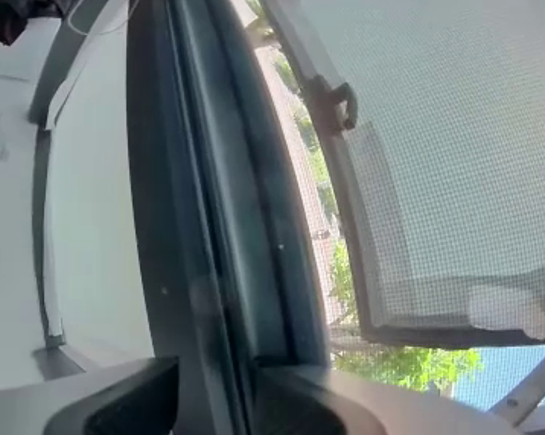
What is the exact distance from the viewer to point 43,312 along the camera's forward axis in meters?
0.47

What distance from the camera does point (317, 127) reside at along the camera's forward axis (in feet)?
1.32

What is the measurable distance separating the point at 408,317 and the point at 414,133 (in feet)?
0.88

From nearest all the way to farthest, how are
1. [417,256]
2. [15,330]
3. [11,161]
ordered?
1. [417,256]
2. [15,330]
3. [11,161]

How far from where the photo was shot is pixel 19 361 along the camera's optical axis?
0.35 m

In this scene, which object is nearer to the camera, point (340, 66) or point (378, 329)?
point (378, 329)

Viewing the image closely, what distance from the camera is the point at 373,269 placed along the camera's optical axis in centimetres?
36.0

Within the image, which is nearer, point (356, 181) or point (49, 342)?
point (356, 181)

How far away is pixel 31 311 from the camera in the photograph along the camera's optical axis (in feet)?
1.43

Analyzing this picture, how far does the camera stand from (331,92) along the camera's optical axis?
0.40 m

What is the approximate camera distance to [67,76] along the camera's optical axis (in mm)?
487

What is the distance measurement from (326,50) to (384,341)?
1.703 feet

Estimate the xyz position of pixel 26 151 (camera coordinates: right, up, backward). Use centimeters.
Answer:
(-86.6, 28.1, -53.3)

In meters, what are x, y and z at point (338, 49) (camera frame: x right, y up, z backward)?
(0.137, 0.316, -0.400)

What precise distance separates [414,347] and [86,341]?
684 mm

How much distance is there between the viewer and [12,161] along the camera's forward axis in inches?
19.16

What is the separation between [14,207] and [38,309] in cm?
36.6

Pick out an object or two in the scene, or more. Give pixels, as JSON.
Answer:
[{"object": "rail", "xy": [198, 166]}]
